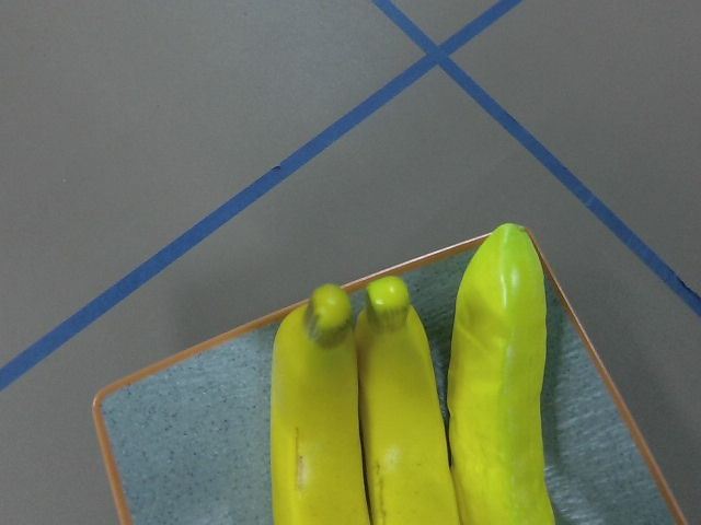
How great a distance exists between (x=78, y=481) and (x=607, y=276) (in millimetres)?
316

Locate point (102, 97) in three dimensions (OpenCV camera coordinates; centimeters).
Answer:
(-15.4, -10.4, 31.5)

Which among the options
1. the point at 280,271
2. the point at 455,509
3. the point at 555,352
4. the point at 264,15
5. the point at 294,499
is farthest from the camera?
the point at 264,15

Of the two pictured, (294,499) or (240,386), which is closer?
(294,499)

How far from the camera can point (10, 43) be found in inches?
12.65

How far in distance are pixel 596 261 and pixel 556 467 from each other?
0.135 m

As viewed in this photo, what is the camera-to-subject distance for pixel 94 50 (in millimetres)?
324

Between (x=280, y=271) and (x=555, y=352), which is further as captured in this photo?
(x=280, y=271)

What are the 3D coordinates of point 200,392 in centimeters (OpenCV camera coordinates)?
(-6.4, 5.5, 21.9)

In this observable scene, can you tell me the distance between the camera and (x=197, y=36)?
33.2cm

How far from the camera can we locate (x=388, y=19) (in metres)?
0.346

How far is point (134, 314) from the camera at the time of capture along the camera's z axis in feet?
0.927

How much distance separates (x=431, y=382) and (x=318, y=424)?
0.049 metres

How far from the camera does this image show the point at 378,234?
304 millimetres

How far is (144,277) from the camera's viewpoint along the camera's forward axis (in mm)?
288

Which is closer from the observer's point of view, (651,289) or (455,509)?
(455,509)

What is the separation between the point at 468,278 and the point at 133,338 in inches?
7.23

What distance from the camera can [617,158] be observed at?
0.329m

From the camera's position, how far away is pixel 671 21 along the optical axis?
0.362m

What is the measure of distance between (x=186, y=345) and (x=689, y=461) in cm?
28.7

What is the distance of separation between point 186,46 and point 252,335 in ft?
0.695

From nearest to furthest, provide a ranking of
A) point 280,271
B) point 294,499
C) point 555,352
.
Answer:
point 294,499, point 555,352, point 280,271

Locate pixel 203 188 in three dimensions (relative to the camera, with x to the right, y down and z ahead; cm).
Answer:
(-8.8, -4.6, 30.4)
